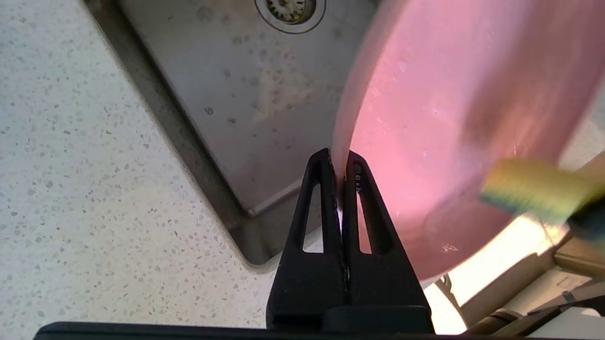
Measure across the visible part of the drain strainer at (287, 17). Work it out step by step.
Real size ≈ 10.3 cm
Edges: (262, 17), (322, 17)
Size in the image = 322 - 262 = 60 px
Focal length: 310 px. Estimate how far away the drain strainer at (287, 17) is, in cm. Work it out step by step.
Depth = focal length · real size / size in the image = 310 · 10.3 / 60 = 53.2 cm
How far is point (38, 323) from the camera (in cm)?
21.5
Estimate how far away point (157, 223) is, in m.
0.24
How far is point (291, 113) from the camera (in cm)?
49.4
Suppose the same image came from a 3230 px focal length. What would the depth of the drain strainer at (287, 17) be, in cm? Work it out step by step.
Depth = focal length · real size / size in the image = 3230 · 10.3 / 60 = 554.5 cm
